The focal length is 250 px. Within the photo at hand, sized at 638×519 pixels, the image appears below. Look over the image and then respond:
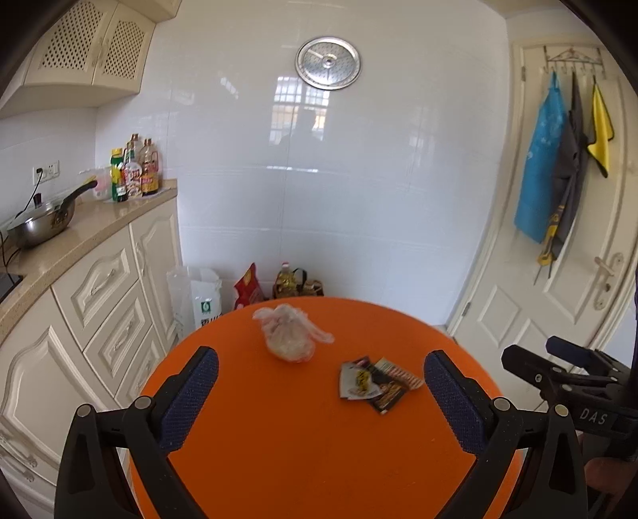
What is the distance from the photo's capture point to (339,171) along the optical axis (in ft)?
4.04

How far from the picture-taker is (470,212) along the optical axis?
4.481 feet

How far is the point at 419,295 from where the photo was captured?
65.33 inches

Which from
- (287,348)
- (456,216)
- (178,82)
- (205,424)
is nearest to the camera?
(205,424)

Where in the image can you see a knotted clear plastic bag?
[288, 337]

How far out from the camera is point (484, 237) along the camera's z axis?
134.7cm

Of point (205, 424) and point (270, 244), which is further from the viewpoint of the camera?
point (270, 244)

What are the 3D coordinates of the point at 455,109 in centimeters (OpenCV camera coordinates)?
(79.0, -89.8, 105.4)

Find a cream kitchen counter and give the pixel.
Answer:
(79, 227)

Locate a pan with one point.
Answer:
[44,219]

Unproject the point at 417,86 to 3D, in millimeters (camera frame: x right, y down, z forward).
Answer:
(537, -971, 1001)

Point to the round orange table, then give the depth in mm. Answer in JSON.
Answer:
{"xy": [278, 439], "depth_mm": 270}

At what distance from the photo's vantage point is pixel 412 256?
1500 mm

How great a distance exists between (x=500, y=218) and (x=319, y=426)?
1506mm

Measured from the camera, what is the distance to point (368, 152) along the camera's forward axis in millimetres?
1185

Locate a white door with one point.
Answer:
[562,262]

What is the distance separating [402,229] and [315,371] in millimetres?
1205

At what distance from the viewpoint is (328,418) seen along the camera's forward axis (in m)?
0.31

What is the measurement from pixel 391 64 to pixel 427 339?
130.7cm

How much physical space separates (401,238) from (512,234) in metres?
0.70

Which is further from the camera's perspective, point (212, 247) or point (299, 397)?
point (212, 247)

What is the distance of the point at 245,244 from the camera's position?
1.39 metres
